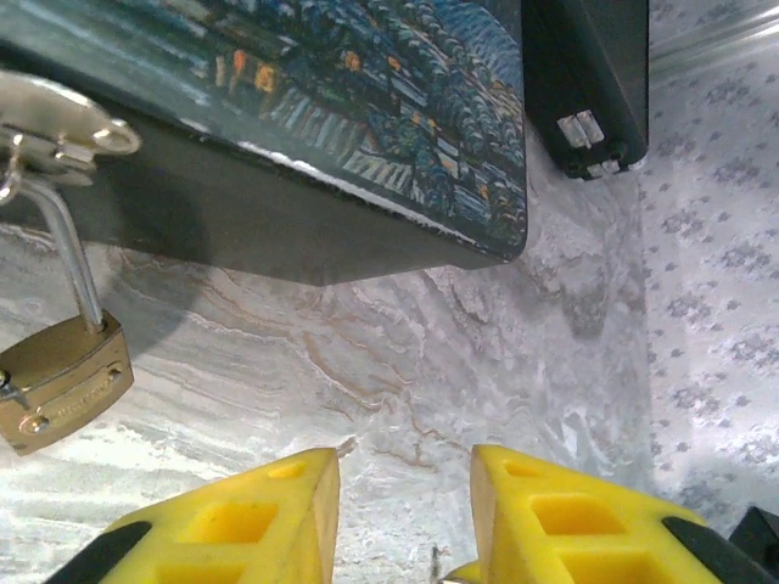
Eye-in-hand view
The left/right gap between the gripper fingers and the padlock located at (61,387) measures 0.075 metres to the left.
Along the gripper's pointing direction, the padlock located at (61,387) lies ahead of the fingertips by 0.015 metres.
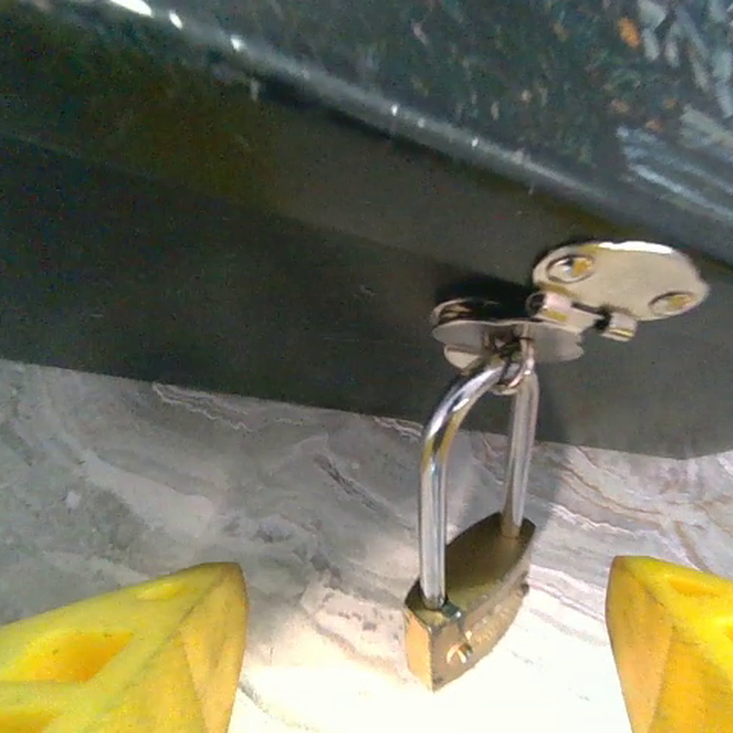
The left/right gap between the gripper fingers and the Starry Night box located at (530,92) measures 0.010 metres to the right.
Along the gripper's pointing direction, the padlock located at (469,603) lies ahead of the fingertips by 0.008 metres.
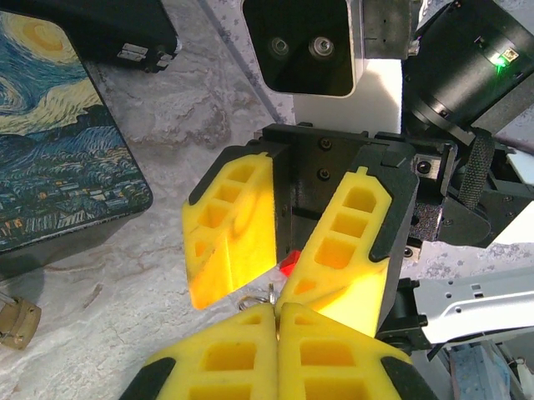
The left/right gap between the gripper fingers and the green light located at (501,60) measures 0.112 metres to the right.
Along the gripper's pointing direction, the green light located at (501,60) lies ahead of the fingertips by 0.108 metres.
